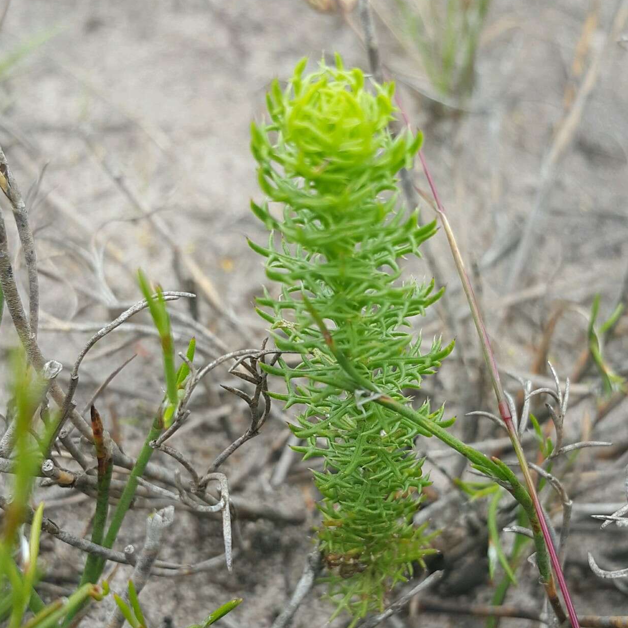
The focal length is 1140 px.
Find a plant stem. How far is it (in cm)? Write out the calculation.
Pixel: (127, 496)
Endpoints: (92, 579), (160, 413)
Apparent size = √((160 - 92)² + (579 - 413)²) = 179 px
Physical size ≈ 3.4 cm
Depth = focal length × physical size / apparent size = 1140 × 3.4 / 179 = 21.7 cm
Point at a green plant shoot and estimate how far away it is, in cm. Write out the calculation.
Pixel: (350, 319)
Endpoints: (321, 66), (379, 605)
Apparent size = √((379 - 321)² + (605 - 66)²) = 542 px
Physical size ≈ 9.8 cm
Depth = focal length × physical size / apparent size = 1140 × 9.8 / 542 = 20.6 cm
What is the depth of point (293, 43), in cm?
41.2
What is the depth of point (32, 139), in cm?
36.9
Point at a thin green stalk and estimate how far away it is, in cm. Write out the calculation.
Pixel: (101, 491)
Endpoints: (93, 580), (95, 408)
Apparent size = √((95 - 93)² + (580 - 408)²) = 172 px
Physical size ≈ 3.3 cm
Depth = focal length × physical size / apparent size = 1140 × 3.3 / 172 = 21.9 cm
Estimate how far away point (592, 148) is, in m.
0.400
